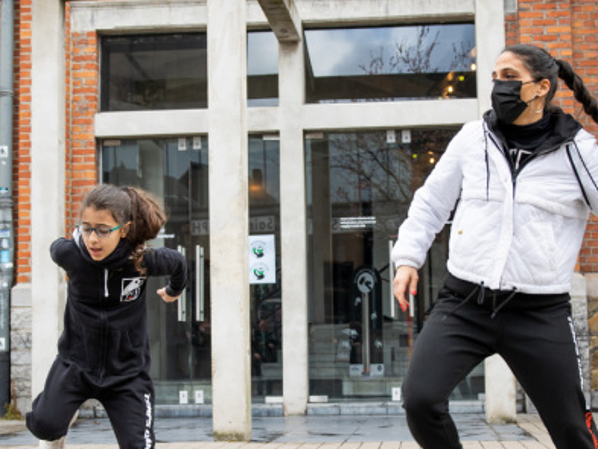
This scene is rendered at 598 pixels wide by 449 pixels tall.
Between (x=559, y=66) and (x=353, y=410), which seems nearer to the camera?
(x=559, y=66)

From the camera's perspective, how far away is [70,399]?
474cm

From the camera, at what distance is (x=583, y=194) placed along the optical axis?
13.8 feet

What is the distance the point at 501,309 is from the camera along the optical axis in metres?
4.13

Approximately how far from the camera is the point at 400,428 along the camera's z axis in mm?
8754

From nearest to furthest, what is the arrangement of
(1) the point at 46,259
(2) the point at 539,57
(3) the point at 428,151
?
(2) the point at 539,57 < (1) the point at 46,259 < (3) the point at 428,151

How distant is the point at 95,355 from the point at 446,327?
61.7 inches

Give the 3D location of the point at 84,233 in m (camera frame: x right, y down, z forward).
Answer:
(-0.91, 0.04, 4.58)

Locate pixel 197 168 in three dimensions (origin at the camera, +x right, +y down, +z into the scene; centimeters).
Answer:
(-106, -58, 1121)

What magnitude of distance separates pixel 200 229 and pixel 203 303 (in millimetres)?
770

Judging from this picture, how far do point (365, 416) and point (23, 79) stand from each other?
195 inches

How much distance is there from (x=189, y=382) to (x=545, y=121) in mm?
7421

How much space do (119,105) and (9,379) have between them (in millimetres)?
3049

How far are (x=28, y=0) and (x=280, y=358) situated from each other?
4576mm

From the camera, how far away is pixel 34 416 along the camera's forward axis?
4.78 metres

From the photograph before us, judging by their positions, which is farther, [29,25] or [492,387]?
[29,25]

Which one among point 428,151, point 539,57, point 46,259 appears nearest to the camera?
point 539,57

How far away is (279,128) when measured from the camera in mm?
10918

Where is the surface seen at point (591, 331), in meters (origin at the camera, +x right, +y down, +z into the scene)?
(2.86, 1.04, 10.51)

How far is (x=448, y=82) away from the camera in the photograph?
11.0m

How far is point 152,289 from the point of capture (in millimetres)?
11394

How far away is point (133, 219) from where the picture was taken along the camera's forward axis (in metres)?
4.64
